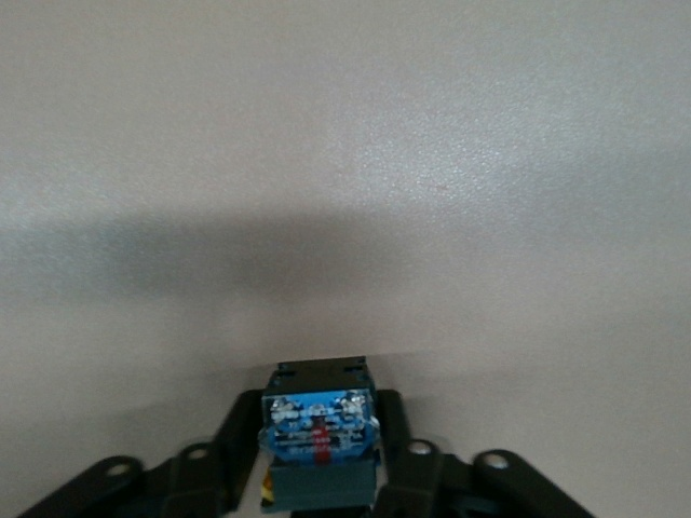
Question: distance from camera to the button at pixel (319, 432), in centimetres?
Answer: 11.9 cm.

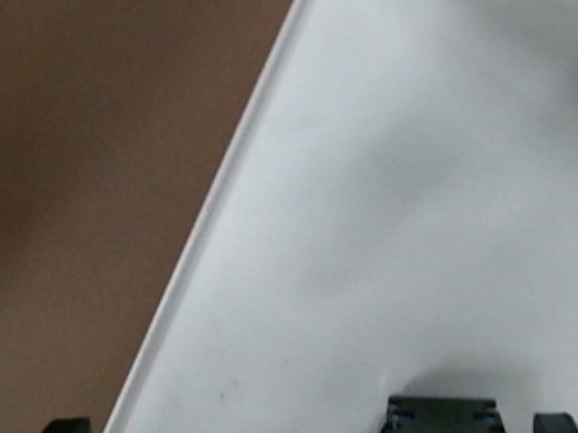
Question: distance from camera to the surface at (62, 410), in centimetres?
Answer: 33.2 cm.

